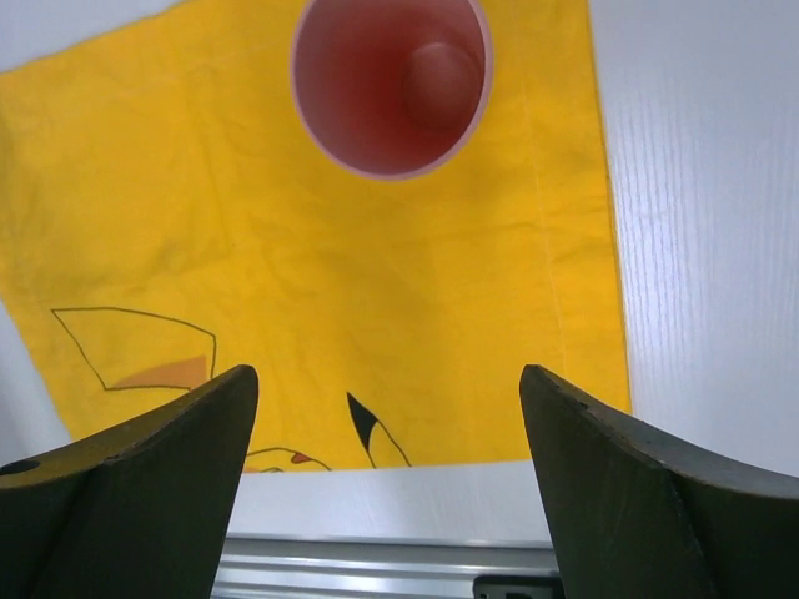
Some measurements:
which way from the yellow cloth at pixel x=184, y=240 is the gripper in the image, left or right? right
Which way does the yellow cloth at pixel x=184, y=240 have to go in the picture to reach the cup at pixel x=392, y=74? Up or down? up
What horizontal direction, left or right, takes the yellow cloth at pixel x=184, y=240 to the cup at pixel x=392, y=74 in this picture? right
